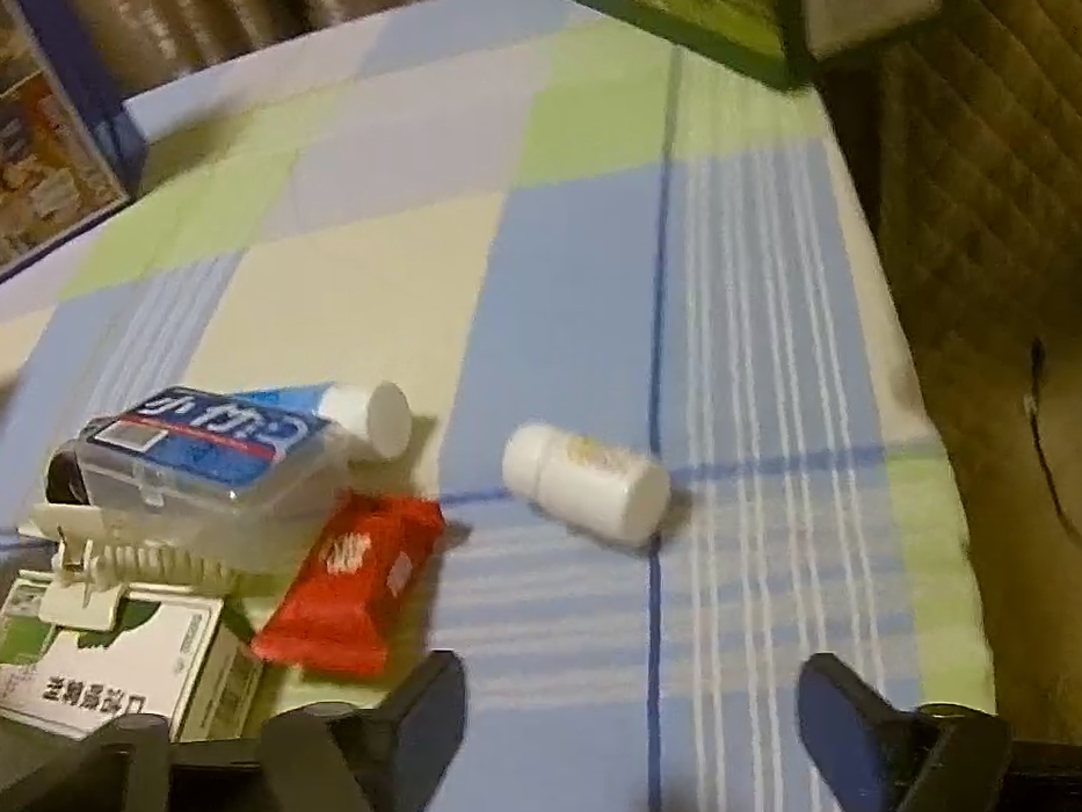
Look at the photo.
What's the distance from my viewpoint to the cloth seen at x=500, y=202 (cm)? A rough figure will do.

Approximately 39 cm

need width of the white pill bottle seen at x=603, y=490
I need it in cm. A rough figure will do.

Approximately 3 cm

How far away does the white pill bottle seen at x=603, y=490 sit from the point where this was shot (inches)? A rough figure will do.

Approximately 10 in

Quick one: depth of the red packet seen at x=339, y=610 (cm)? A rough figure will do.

Approximately 25 cm

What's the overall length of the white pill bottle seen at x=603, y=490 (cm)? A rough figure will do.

Approximately 5 cm

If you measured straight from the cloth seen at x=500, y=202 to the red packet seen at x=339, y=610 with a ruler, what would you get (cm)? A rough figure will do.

Approximately 22 cm

